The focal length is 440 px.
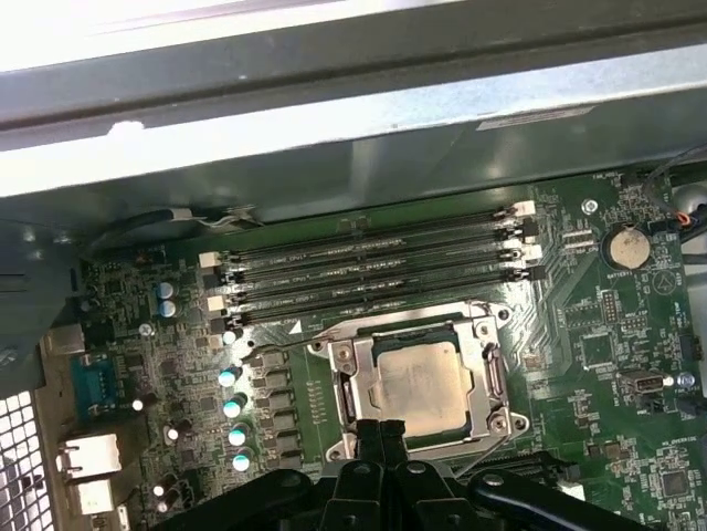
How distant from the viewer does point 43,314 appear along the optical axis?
15.9 cm

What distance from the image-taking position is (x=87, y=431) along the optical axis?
0.192 metres

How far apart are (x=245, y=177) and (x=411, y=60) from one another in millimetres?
78

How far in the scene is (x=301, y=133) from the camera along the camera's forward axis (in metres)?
0.068

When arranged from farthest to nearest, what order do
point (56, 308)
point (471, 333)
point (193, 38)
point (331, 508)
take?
point (471, 333) → point (56, 308) → point (331, 508) → point (193, 38)

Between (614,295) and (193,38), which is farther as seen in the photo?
(614,295)

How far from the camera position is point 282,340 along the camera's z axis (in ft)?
0.711

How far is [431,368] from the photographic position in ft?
0.688

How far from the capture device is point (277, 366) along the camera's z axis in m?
0.215

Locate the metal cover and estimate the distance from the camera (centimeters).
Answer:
(343, 376), 21.4 centimeters

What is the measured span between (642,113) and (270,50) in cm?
11.3

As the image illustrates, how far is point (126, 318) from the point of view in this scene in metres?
0.216

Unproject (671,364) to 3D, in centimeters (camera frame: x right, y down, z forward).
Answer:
(16.3, 4.8, 22.0)

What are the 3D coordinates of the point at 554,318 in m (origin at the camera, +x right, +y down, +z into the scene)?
(0.102, 0.024, 0.219)

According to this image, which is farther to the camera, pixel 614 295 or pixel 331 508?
pixel 614 295

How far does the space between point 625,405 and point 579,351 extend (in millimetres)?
37

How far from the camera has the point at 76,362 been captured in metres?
0.206

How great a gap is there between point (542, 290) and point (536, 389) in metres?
0.050
